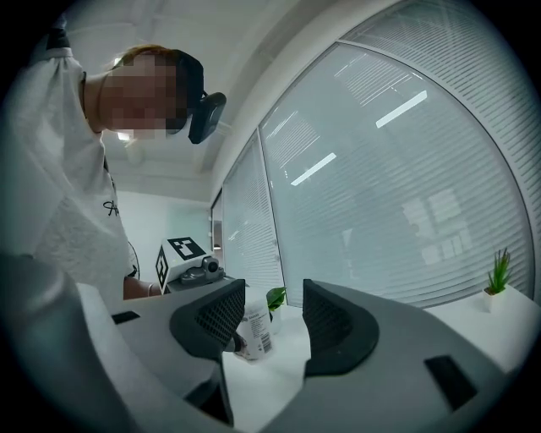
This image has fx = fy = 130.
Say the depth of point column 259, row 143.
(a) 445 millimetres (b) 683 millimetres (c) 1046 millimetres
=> c
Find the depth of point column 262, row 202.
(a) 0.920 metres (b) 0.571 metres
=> a
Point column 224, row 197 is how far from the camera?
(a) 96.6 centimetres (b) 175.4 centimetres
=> b
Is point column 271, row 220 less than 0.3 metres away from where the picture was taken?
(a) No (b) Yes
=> a
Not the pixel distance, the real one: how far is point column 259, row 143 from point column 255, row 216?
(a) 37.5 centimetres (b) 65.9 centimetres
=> b
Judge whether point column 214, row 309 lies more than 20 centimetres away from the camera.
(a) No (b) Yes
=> a
